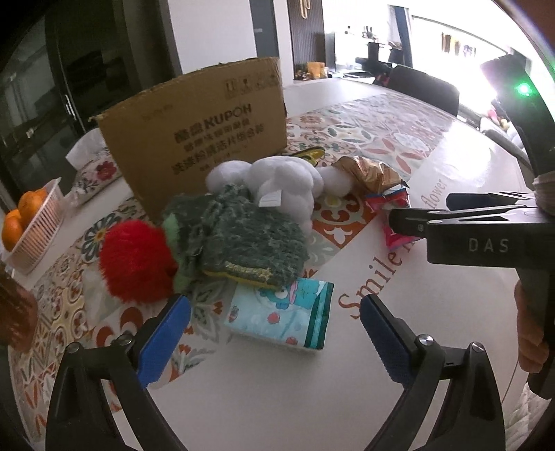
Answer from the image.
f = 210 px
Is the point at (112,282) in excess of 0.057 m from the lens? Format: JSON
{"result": true}
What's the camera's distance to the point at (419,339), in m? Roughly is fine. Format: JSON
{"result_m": 0.07}
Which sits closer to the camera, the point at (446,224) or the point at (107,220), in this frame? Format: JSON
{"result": "point at (446,224)"}
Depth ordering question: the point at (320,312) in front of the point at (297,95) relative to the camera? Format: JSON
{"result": true}
